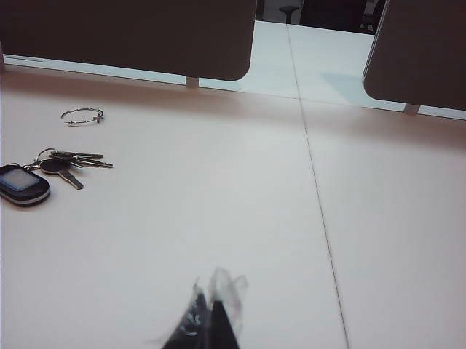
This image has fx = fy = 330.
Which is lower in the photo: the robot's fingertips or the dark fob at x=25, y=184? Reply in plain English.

In the photo, the robot's fingertips appear lower than the dark fob at x=25, y=184.

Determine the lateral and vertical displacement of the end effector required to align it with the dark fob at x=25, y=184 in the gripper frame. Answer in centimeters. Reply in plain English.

In the gripper frame, pointing the fingers straight at the dark fob at x=25, y=184 calls for a shift of 20.1 cm to the left and 8.5 cm down.

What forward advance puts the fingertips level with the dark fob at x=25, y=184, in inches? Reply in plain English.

Ignoring sideways offset, the dark fob at x=25, y=184 is ahead of the fingertips along the approach axis by 8.4 in.

